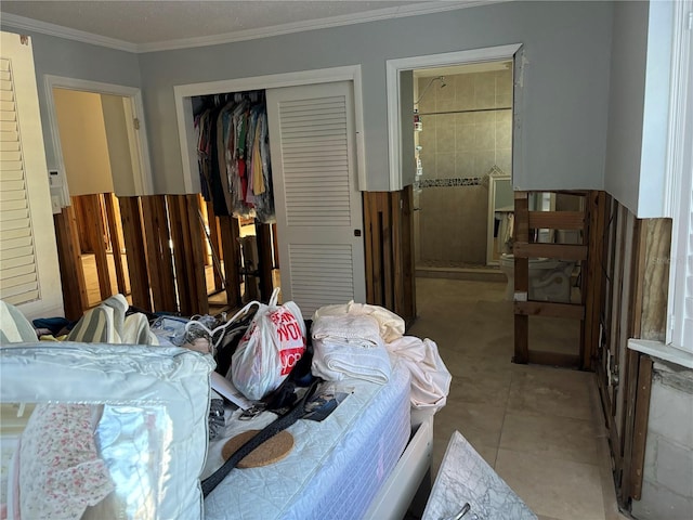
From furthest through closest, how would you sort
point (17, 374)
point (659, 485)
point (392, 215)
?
point (392, 215) → point (659, 485) → point (17, 374)

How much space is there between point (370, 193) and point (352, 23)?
3.76ft

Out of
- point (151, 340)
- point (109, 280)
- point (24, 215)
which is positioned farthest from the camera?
point (109, 280)

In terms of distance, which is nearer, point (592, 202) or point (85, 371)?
point (85, 371)

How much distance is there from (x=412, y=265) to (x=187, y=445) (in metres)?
3.44

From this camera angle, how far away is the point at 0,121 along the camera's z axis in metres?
2.06

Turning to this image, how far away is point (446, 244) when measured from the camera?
6.06 metres

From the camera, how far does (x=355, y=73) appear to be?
346 centimetres

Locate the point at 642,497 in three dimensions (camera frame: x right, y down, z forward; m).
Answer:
(1.09, 0.88, 1.86)

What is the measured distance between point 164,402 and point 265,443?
50 centimetres

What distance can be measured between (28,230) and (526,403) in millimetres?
2640

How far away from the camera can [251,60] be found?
3.71m

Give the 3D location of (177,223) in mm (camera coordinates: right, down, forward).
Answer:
(-1430, -306, 4242)

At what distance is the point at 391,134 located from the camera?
3.47 m

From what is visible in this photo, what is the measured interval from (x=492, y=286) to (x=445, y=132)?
1.87 metres

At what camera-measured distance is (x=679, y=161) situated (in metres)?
1.65

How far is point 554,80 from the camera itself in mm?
2979

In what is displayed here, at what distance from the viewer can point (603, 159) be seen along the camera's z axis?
2.96 m

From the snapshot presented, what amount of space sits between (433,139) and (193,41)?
3041 mm

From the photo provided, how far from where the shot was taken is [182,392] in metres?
0.90

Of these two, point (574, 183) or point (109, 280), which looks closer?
point (574, 183)

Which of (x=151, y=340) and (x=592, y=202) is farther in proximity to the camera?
(x=592, y=202)

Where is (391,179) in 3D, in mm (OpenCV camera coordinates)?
(316, -567, 3531)
